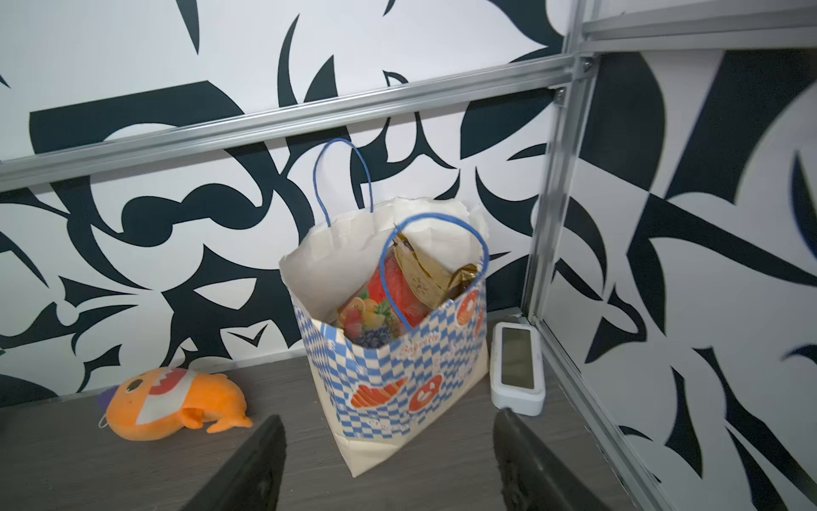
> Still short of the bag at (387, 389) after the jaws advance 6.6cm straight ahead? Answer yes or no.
Yes
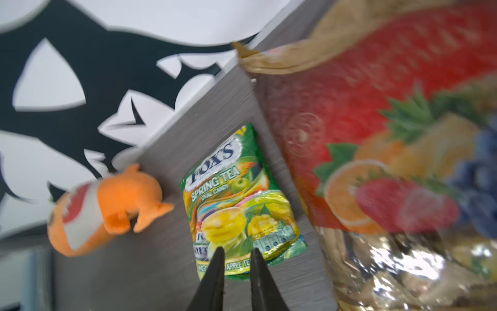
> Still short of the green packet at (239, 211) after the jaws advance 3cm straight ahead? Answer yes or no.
Yes
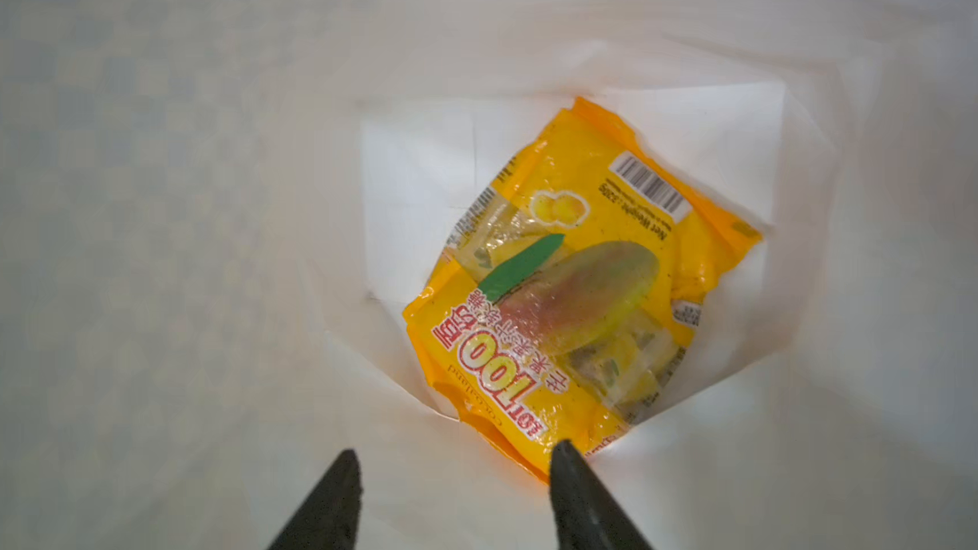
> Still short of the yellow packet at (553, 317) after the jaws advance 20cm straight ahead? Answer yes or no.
No
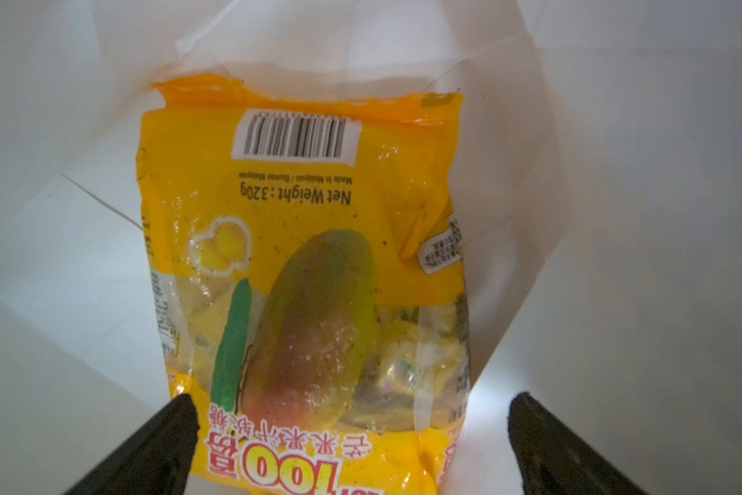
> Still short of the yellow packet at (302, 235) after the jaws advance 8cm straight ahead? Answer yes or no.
No
